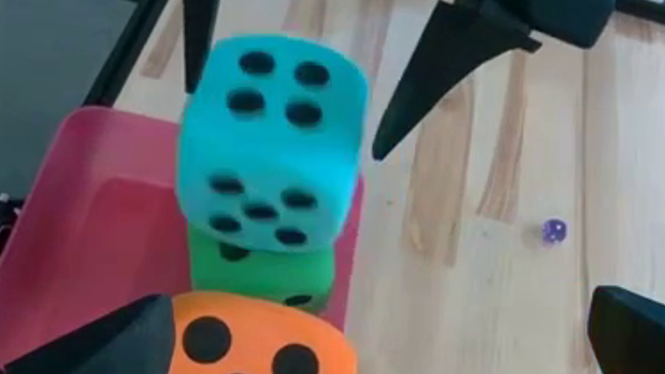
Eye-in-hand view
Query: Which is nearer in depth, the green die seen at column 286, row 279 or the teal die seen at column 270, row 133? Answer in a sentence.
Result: The teal die is nearer the lens.
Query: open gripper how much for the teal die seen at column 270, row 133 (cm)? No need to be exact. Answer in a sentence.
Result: It measures about 8 cm.
